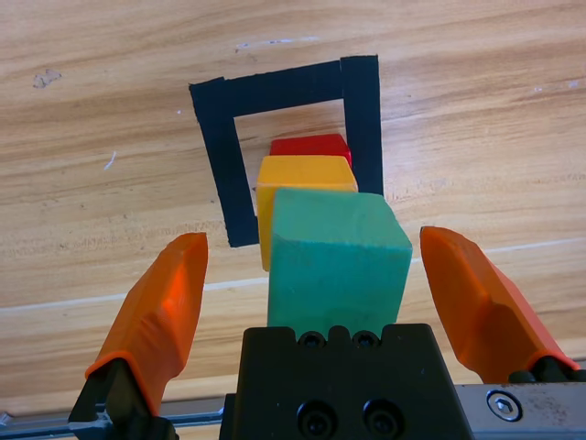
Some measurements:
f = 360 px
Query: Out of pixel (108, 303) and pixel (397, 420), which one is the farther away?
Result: pixel (108, 303)
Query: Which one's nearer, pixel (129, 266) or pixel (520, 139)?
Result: pixel (520, 139)
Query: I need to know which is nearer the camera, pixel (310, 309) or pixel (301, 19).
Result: pixel (310, 309)
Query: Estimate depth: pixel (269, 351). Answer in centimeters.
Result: 7.5 cm
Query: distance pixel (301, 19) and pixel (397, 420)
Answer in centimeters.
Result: 18.2 cm
